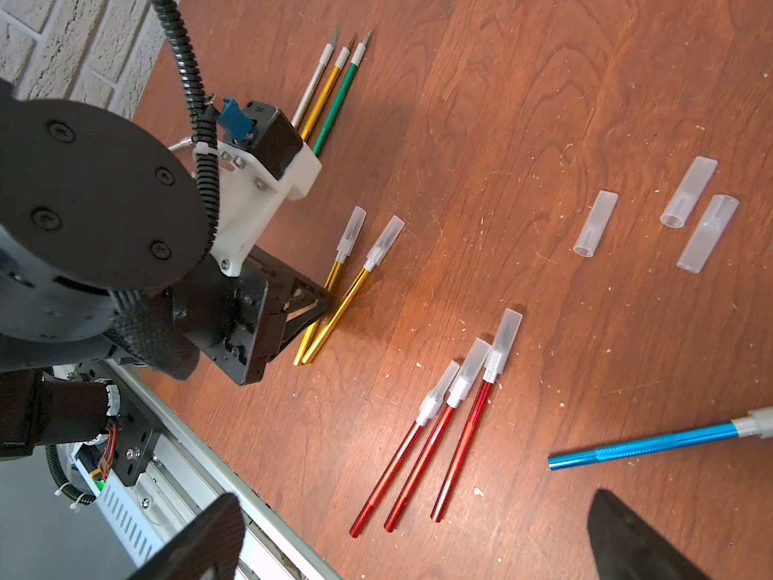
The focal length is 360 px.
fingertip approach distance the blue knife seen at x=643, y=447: 0.082 m.
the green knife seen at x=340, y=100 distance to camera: 0.350 m.
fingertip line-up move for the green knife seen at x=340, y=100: 0.078 m to the left; 0.101 m up.
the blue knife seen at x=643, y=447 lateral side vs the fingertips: Right.
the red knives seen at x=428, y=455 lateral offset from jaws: 0.006 m to the right.
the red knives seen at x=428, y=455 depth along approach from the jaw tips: 0.117 m.
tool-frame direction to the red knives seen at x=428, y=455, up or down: Down.
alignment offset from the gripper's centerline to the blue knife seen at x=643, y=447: 0.122 m to the right; 0.063 m down.
